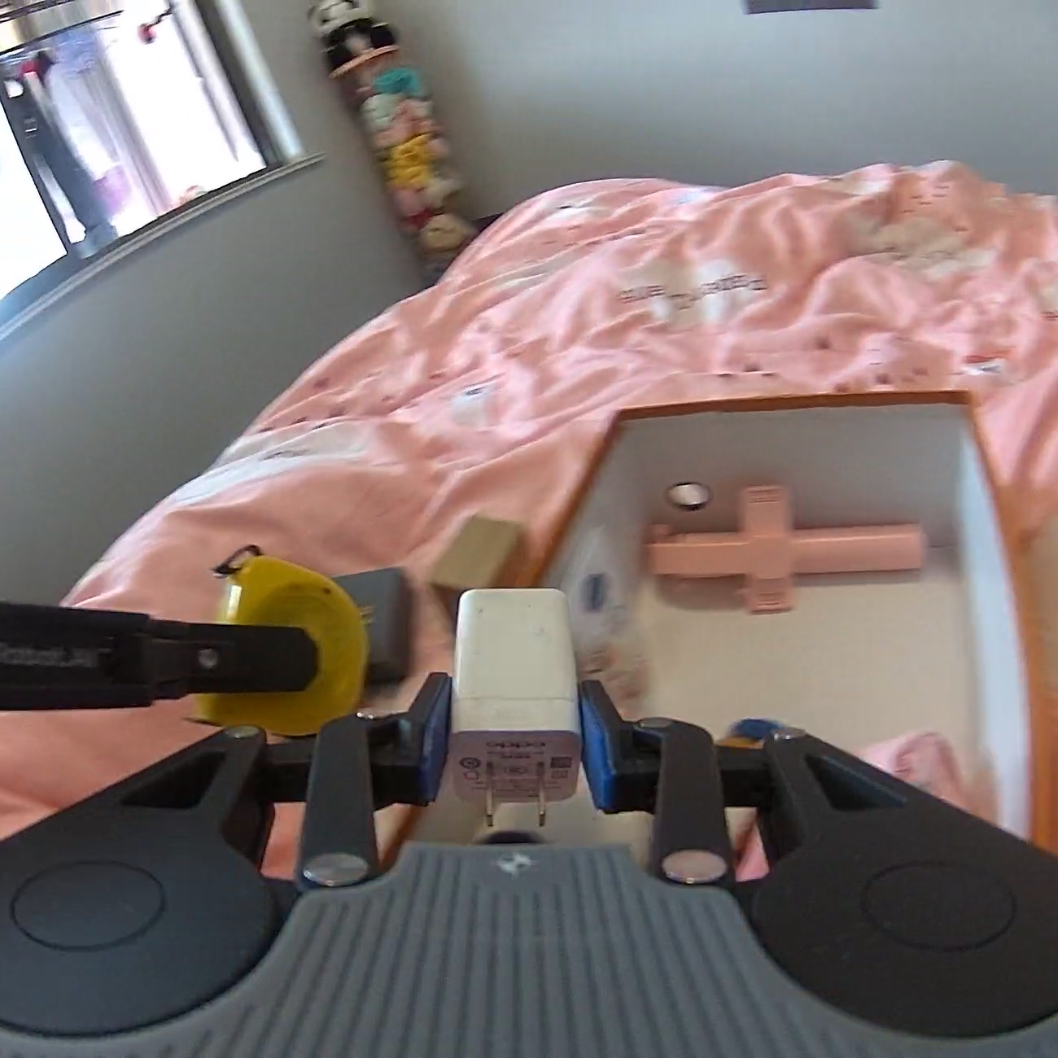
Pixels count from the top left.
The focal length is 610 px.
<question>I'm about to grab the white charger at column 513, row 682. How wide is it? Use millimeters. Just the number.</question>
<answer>27</answer>
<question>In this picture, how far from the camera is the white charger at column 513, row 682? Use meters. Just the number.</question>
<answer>0.130</answer>
